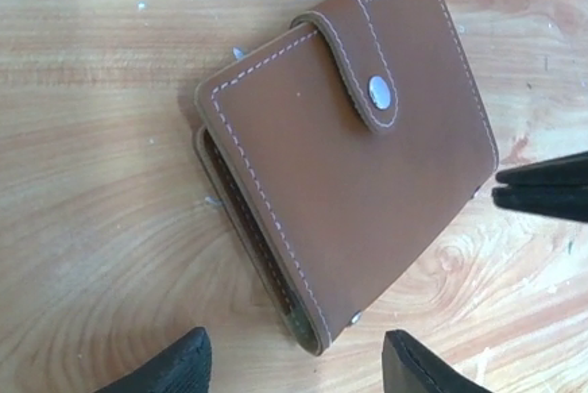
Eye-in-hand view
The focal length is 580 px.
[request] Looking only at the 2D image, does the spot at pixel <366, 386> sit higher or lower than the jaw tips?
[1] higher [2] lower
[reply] [2] lower
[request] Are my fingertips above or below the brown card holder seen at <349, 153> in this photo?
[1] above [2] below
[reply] [2] below
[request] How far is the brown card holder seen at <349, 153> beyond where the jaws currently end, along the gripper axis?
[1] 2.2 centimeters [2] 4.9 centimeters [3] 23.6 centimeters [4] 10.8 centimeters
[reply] [2] 4.9 centimeters
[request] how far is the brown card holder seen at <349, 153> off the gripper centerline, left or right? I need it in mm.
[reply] 15 millimeters to the right
